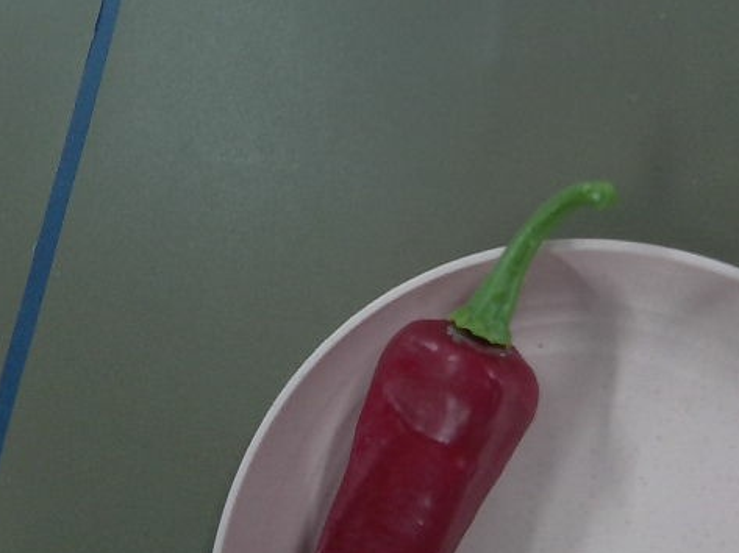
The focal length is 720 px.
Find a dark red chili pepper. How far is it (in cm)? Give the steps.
Pixel: (450, 403)
Endpoints: (378, 361), (532, 418)
Size in pixels = √((532 − 378)² + (418 − 361)²) = 164 px
Real size ≈ 4.5 cm
Depth = focal length × real size / size in pixels = 720 × 4.5 / 164 = 19.8 cm
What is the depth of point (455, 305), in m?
0.205
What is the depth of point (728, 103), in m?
0.216
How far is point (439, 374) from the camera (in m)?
0.183
